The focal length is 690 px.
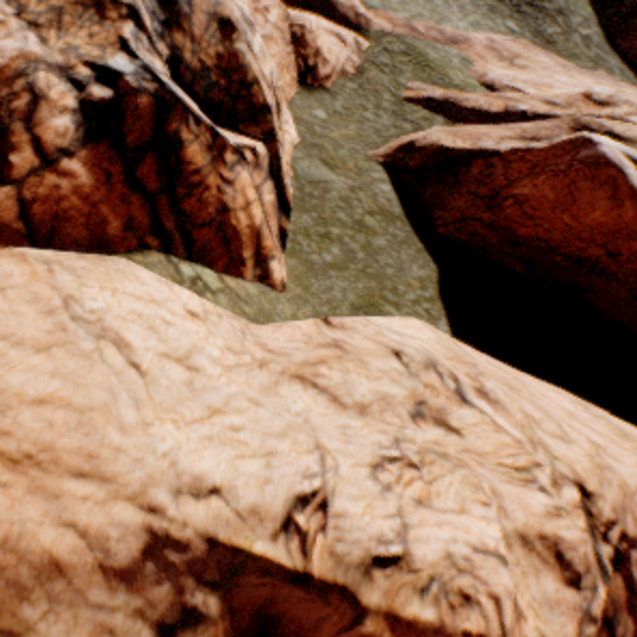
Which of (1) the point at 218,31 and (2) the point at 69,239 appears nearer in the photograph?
(2) the point at 69,239

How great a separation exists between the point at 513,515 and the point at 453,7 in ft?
152

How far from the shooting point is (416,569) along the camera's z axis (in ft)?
36.1

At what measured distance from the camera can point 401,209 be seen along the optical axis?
86.2 ft

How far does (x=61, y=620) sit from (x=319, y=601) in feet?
11.5

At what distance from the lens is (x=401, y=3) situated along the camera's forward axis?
143 feet

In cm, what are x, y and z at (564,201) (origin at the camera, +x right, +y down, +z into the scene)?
(778, -404, 2400)

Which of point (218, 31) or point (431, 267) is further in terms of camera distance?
point (431, 267)

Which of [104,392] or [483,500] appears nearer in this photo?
[104,392]

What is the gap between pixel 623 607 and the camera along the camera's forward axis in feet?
52.4

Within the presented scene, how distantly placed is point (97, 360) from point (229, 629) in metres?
4.49

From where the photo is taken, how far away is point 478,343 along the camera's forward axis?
74.2 feet

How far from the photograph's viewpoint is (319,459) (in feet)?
39.4

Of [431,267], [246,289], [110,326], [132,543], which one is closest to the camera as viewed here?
[132,543]

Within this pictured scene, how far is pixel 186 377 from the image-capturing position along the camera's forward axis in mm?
12606

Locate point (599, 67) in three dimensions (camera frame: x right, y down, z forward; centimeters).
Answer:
(2137, -1999, 5631)

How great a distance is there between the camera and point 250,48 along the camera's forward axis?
1915 centimetres

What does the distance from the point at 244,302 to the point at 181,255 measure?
203 cm

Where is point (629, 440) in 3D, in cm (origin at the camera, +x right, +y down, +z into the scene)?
(732, 274, 1914)

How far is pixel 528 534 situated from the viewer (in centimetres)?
1309

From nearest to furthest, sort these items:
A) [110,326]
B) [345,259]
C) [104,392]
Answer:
[104,392] → [110,326] → [345,259]

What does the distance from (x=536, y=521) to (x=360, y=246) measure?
39.2ft

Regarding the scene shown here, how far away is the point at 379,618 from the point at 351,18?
33.0 m
